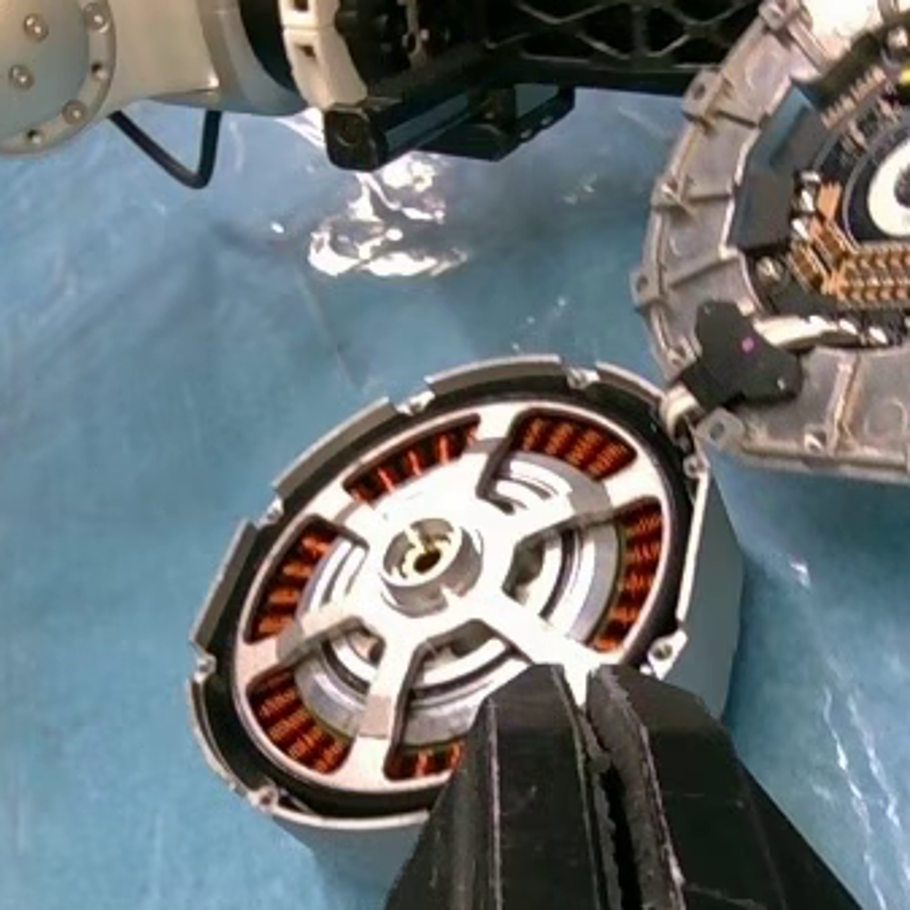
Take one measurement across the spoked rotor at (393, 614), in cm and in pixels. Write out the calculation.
Real span ≈ 8.9 cm
Opposite edges: (201, 729), (682, 444)
Span in the image = sqrt((682 - 201)^2 + (729 - 444)^2) = 559 px
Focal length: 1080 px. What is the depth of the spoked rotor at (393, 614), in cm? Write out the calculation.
Depth = focal length * real span / span in the image = 1080 * 8.9 / 559 = 17.2 cm
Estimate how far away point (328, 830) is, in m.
0.151
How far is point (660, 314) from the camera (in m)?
0.171
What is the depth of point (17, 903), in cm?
22.4
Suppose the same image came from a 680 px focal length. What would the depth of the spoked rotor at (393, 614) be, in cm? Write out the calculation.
Depth = focal length * real span / span in the image = 680 * 8.9 / 559 = 10.8 cm
